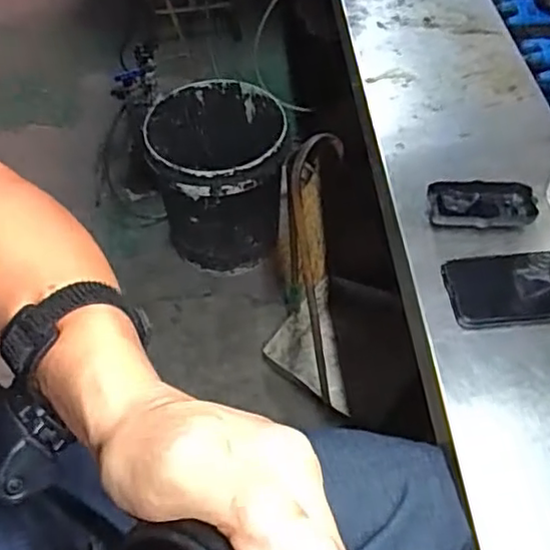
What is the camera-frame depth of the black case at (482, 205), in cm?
69.6
